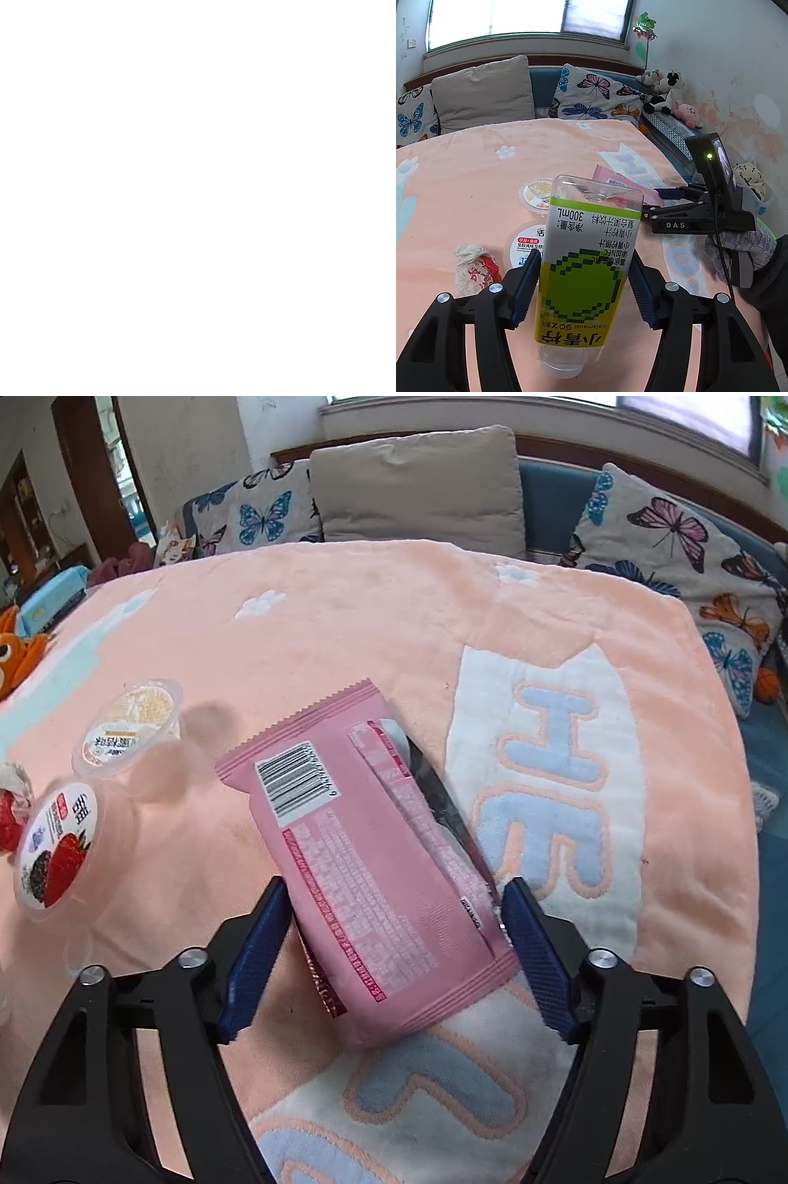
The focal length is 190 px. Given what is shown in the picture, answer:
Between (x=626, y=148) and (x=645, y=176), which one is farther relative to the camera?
(x=626, y=148)

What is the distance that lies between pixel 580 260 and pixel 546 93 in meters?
1.14

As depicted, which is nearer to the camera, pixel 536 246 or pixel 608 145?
pixel 536 246

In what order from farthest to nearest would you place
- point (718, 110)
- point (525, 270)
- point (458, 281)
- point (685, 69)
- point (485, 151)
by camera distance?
point (685, 69) → point (718, 110) → point (485, 151) → point (458, 281) → point (525, 270)

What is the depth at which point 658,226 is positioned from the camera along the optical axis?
0.20 meters

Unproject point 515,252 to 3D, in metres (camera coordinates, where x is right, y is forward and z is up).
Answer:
(-0.081, 0.179, -0.060)

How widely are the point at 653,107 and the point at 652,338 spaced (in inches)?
51.23

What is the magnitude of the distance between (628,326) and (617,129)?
439 millimetres

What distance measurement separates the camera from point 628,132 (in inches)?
18.39

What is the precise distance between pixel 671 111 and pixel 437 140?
4.131 ft

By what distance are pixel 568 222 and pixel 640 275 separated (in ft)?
0.15

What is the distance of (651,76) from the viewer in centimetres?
110.6

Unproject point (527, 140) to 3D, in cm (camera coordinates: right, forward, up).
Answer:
(-13.3, 36.3, 11.7)

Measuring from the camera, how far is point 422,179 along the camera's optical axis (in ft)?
0.78

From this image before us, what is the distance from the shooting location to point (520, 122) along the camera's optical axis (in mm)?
414

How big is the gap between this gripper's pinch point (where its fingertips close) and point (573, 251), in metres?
0.04

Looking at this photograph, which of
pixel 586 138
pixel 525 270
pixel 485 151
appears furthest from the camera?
pixel 586 138

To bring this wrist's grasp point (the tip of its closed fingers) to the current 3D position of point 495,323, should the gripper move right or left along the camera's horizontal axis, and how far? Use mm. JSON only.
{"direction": "left", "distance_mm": 27}

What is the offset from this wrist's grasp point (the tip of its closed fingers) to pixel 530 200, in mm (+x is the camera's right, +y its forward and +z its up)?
(-65, 82, 36)

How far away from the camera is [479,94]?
753 millimetres

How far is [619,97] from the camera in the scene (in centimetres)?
105.7

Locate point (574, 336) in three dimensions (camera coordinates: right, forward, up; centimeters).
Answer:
(-1.0, 9.1, -8.8)

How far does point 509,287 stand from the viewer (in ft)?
0.24

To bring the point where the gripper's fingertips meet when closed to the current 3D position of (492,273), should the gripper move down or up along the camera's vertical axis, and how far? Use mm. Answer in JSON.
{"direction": "down", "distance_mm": 30}

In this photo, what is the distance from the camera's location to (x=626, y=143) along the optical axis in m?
0.43

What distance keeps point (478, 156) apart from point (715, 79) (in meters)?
1.32

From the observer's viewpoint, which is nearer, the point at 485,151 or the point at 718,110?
the point at 485,151
